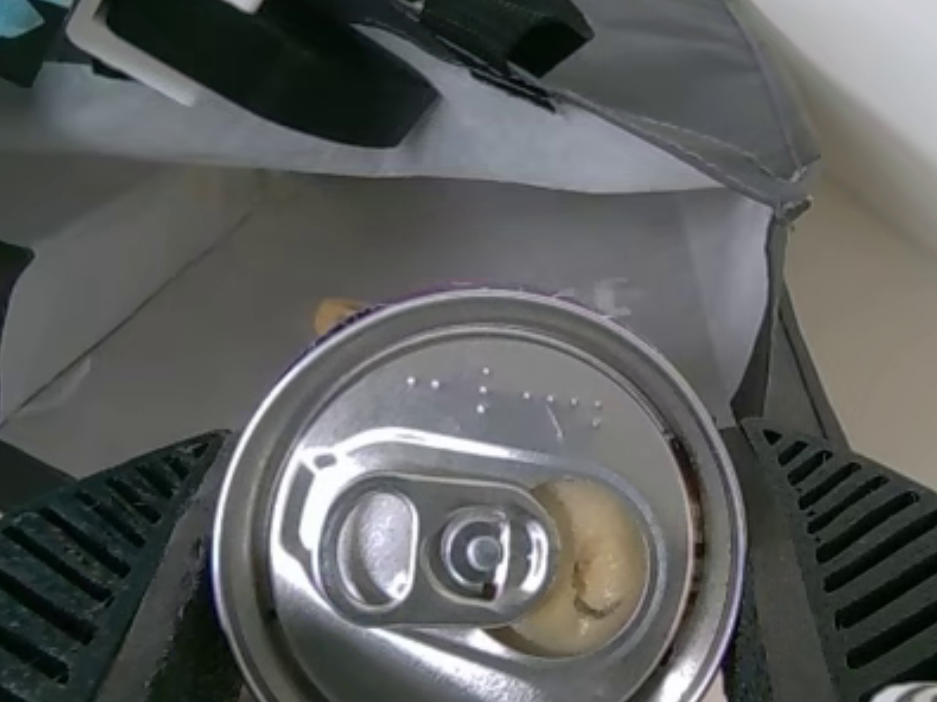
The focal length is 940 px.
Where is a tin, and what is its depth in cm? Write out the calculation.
Pixel: (477, 551)
Edges: (214, 553), (743, 553)
Size in the image = 743 - 214 = 529 px
Actual size ~ 5.5 cm
Distance from the camera = focal length * actual size / size in the image = 940 * 5.5 / 529 = 9.8 cm
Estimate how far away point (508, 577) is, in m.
0.09
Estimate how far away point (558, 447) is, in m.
0.10
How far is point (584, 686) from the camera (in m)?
0.10
